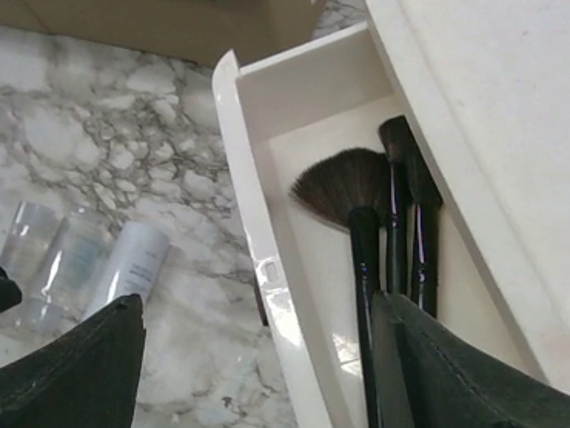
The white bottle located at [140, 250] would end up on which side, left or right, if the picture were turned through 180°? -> right
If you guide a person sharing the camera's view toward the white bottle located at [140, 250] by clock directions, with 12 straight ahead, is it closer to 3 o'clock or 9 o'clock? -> 9 o'clock
